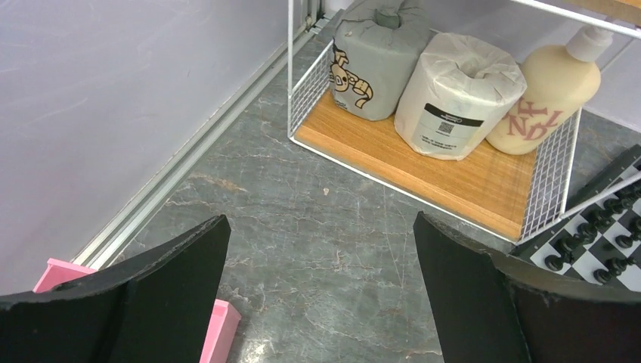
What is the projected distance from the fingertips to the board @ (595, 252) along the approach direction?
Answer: 8.6cm
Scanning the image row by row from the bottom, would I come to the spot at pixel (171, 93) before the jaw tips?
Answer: no
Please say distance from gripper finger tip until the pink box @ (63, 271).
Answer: 23.6cm
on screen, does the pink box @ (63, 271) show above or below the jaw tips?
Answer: below
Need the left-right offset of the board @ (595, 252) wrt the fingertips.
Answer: 30.2cm right
